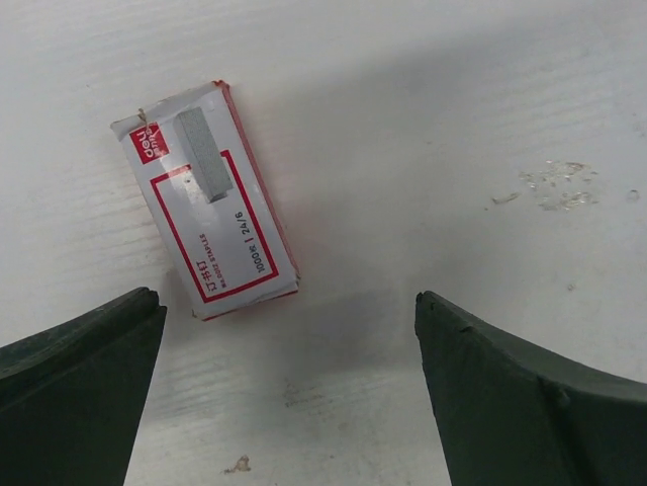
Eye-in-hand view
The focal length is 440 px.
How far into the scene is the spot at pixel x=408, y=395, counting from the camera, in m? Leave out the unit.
0.168
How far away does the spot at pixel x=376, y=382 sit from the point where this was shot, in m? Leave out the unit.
0.166
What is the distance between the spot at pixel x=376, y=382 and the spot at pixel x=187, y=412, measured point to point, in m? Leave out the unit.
0.073
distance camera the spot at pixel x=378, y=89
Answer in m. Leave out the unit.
0.150
